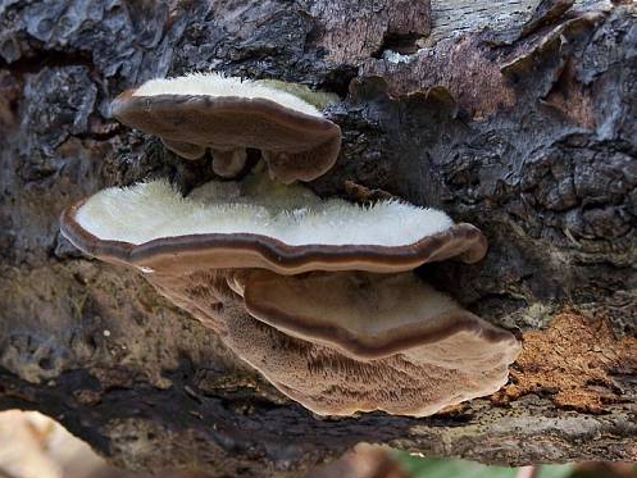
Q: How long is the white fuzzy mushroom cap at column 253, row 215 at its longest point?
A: 2.3 in
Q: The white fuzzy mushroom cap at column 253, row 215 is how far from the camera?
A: 7.7 in
